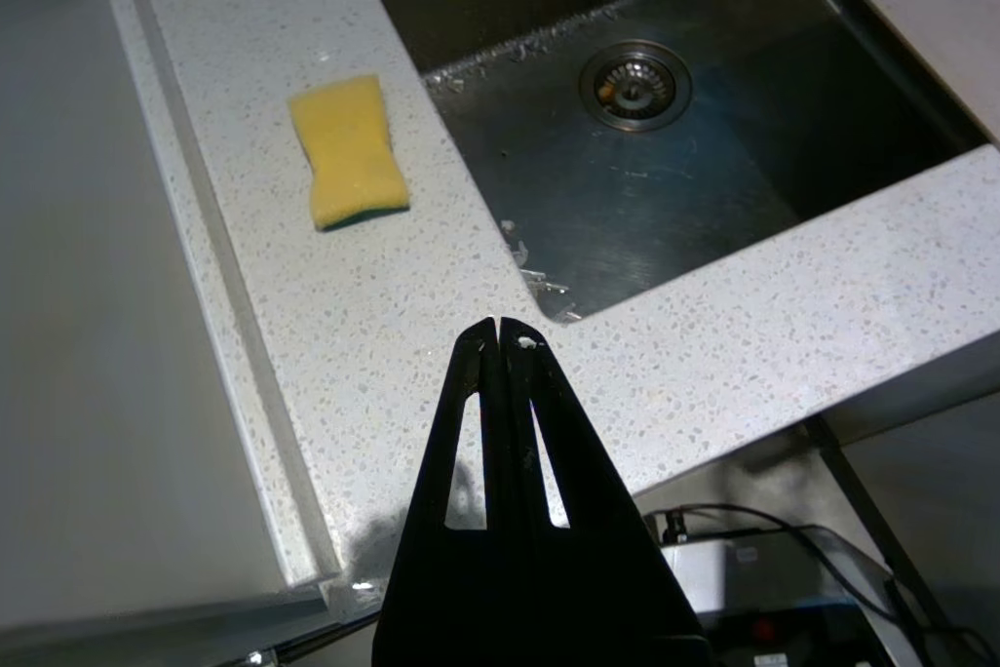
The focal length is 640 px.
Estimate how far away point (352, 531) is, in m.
0.340
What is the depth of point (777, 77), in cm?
68.2
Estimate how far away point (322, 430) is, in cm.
35.8
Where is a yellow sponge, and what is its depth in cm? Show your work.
Pixel: (336, 110)
Edges: (310, 160), (389, 139)
Apparent size = sqrt((389 - 310)^2 + (160 - 139)^2) = 82 px
Real size: about 5.1 cm
Distance from the camera = focal length * real size / apparent size = 640 * 5.1 / 82 = 39.8 cm
